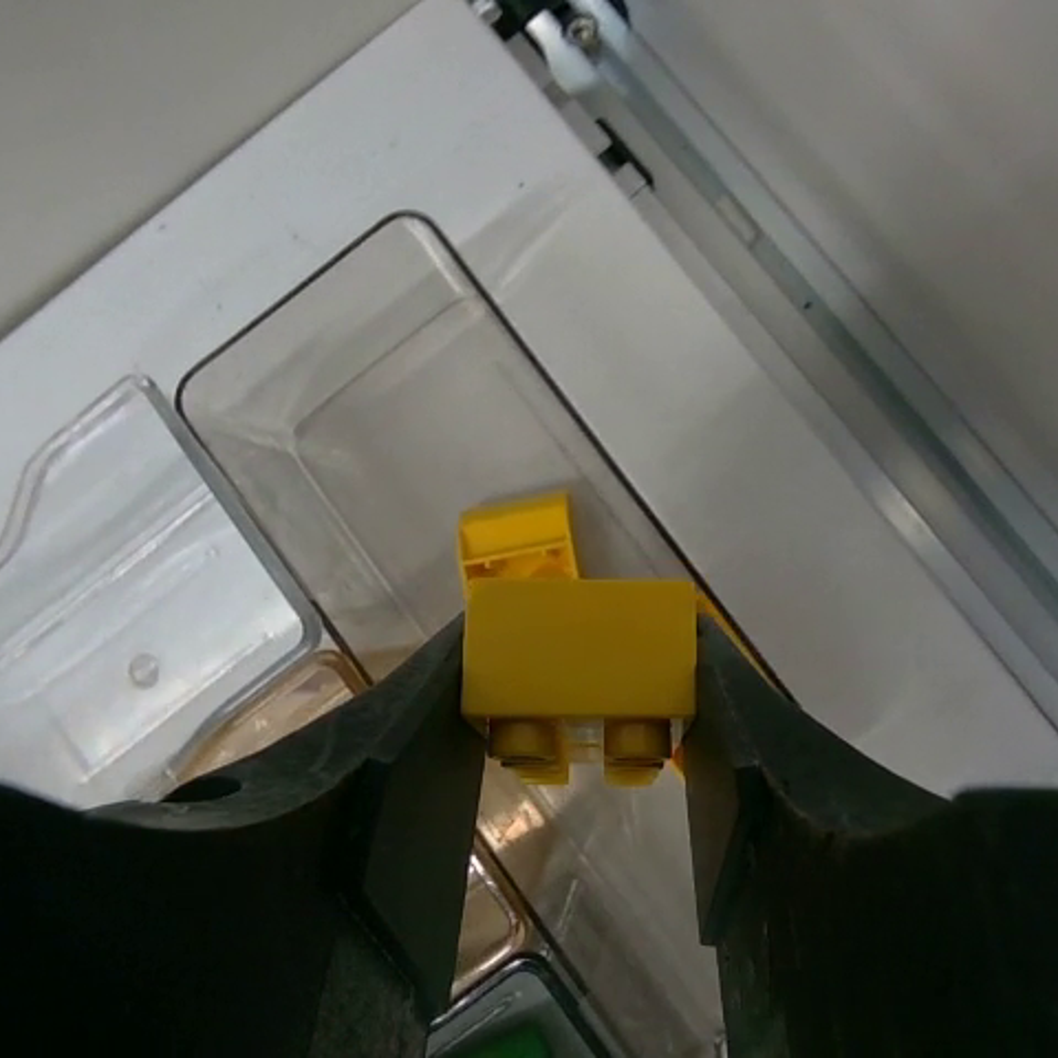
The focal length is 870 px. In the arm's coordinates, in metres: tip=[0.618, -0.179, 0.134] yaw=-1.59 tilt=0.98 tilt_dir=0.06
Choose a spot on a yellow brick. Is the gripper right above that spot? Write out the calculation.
Yellow brick: at (578, 651)
Spot straight below the gripper: (584, 633)
Gap right in the image ≈ 0.004 m
Gap up in the image ≈ -0.001 m
Image right, in the arm's axes = (cos(yaw), sin(yaw)) = (cos(-1.59), sin(-1.59)) = (-0.019, -1.000)
Image up, in the arm's axes = (-sin(yaw), cos(yaw)) = (1.000, -0.019)
Move = gap right · image right + gap up · image up = 0.004 · (-0.019, -1.000) + (-0.001) · (1.000, -0.019) = (-0.001, -0.004) m
New position = tip + move = (0.618, -0.179) + (-0.001, -0.004) = (0.617, -0.183) m
Length of the move = √((-0.001)² + (-0.004)²) = 0.004 m
Lined up (within 0.02 m)? 0.004 < 0.02, so yes
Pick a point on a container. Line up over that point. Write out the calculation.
Container: at (380, 463)
Spot straight below the gripper: (584, 633)
Gap right in the image ≈ -0.081 m
Gap up in the image ≈ 0.049 m
Image right, in the arm's axes = (cos(yaw), sin(yaw)) = (cos(-1.59), sin(-1.59)) = (-0.019, -1.000)
Image up, in the arm's axes = (-sin(yaw), cos(yaw)) = (1.000, -0.019)
Move = gap right · image right + gap up · image up = -0.081 · (-0.019, -1.000) + 0.049 · (1.000, -0.019) = (0.051, 0.080) m
New position = tip + move = (0.618, -0.179) + (0.051, 0.080) = (0.669, -0.099) m
Length of the move = √(0.051² + 0.080²) = 0.095 m
Already lined up (within 0.02 m)? 0.095 ≥ 0.02, so no
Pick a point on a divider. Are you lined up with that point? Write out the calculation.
Divider: at (258, 519)
Spot straight below the gripper: (584, 633)
Gap right in the image ≈ -0.088 m
Gap up in the image ≈ 0.026 m
Image right, in the arm's axes = (cos(yaw), sin(yaw)) = (cos(-1.59), sin(-1.59)) = (-0.019, -1.000)
Image up, in the arm's axes = (-sin(yaw), cos(yaw)) = (1.000, -0.019)
Move = gap right · image right + gap up · image up = -0.088 · (-0.019, -1.000) + 0.026 · (1.000, -0.019) = (0.028, 0.088) m
New position = tip + move = (0.618, -0.179) + (0.028, 0.088) = (0.646, -0.091) m
Length of the move = √(0.028² + 0.088²) = 0.092 m
Lined up (within 0.02 m)? 0.092 ≥ 0.02, so no
